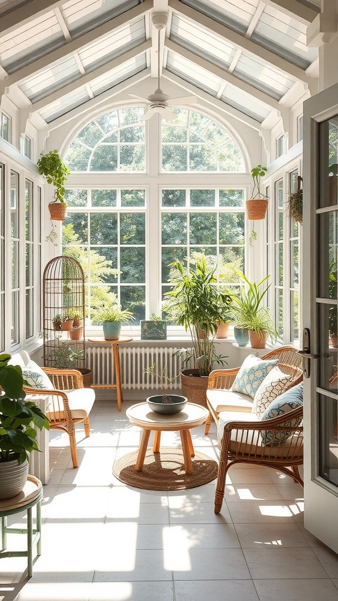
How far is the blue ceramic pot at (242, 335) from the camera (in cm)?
626.6
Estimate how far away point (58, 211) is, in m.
6.488
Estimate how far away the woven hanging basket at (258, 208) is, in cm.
646.1
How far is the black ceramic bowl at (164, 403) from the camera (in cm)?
424.2
